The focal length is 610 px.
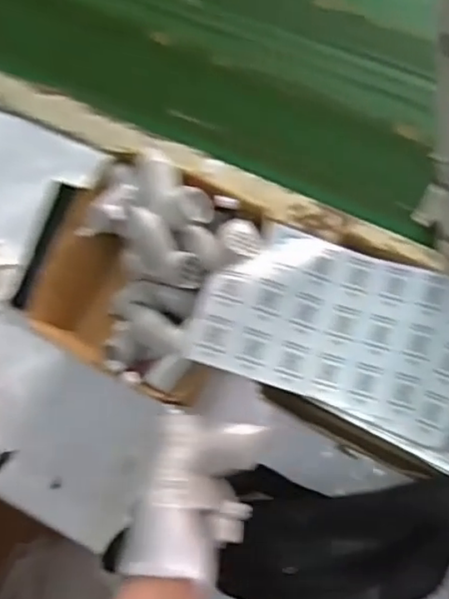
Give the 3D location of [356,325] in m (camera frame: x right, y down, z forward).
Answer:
(0.115, 0.023, 0.518)

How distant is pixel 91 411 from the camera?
72.9cm

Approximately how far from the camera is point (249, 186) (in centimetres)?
70.1

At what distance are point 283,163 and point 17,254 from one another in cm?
38.5

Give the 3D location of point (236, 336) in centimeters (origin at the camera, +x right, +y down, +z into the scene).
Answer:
(1.3, 3.4, 52.3)

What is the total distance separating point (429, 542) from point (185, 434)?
0.242m

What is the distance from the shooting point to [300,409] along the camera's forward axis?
0.553 m

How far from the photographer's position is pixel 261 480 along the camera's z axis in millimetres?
606

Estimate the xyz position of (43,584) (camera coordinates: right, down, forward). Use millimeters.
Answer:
(-347, 555, 1184)

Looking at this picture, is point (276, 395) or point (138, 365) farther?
point (138, 365)

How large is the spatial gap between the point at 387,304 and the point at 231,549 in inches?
11.28

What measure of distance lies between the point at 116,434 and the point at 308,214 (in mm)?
332

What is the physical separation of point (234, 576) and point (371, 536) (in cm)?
14.5

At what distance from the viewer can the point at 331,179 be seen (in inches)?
36.97

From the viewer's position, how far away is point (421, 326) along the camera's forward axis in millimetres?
498

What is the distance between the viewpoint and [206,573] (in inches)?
17.02

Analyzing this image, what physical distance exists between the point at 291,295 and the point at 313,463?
186 mm

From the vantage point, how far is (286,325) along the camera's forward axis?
1.729ft

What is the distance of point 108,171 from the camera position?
2.313 feet

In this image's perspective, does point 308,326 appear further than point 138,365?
No
